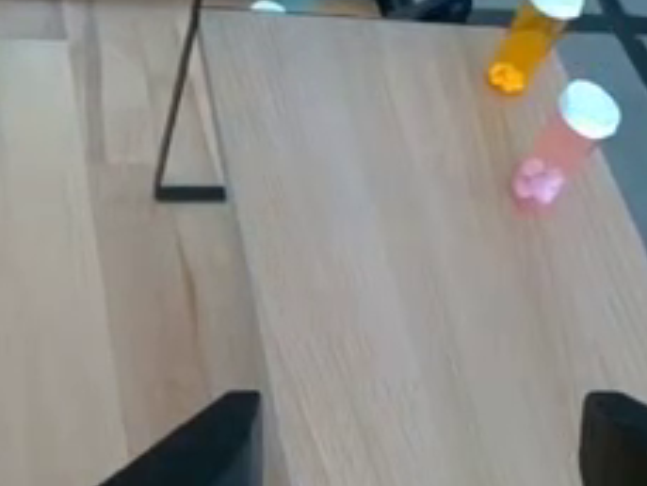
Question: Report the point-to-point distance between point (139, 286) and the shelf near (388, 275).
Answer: 192 millimetres

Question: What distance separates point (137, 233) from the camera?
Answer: 545 millimetres

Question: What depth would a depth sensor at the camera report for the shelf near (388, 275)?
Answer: 386 millimetres

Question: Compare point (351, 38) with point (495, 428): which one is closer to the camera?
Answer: point (495, 428)

